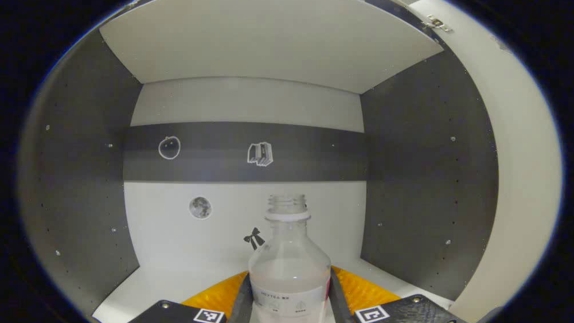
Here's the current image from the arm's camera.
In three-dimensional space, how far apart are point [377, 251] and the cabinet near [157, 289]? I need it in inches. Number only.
17.3

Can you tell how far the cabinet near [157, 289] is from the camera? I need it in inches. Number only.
7.3

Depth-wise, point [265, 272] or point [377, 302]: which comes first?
point [377, 302]

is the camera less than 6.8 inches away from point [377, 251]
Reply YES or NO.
NO

